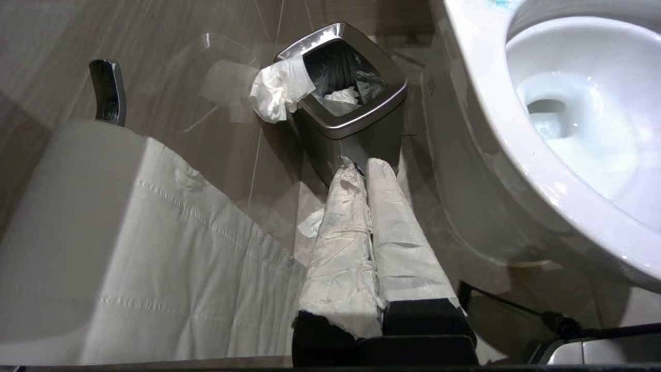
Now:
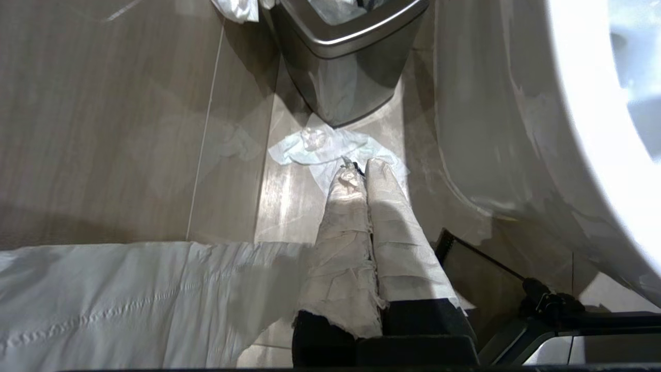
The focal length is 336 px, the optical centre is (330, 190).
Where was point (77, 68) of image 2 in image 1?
[184, 143]
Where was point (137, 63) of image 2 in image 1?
[212, 144]
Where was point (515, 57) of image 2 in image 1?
[466, 117]
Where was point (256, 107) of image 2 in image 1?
[286, 192]
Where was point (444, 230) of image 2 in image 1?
[461, 281]
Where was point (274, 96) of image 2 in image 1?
[300, 183]
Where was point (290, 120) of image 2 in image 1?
[314, 200]
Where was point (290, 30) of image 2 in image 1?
[309, 125]
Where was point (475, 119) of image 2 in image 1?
[464, 177]
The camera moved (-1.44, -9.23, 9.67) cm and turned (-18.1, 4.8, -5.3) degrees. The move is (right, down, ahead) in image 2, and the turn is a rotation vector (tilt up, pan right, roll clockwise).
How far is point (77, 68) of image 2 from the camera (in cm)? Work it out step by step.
Same point in image 1: (184, 143)
Lens distortion: small
Without the rotation = (184, 143) rotated by (18.1, -4.8, 5.3) degrees = (141, 3)
Shift in y = 3 − 68 = -65 px
Pixels from centre = 3 − 190 = -187 px
Depth = (focal length × move down − pixels from centre × move ahead) / shift = (336 × (-9.23) − (-187) × 9.67) / (-65) = (-3101.28 − (-1808.29)) / (-65) = -1292.99 / (-65) = 19.9 cm
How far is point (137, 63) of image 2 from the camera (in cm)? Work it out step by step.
Same point in image 1: (212, 144)
Lens distortion: small
Without the rotation = (212, 144) rotated by (18.1, -4.8, 5.3) degrees = (175, 9)
Shift in y = 9 − 63 = -54 px
Pixels from centre = 9 − 190 = -181 px
Depth = (focal length × move down − pixels from centre × move ahead) / shift = (336 × (-9.23) − (-181) × 9.67) / (-54) = (-3101.28 − (-1750.27)) / (-54) = -1351.01 / (-54) = 25.0 cm
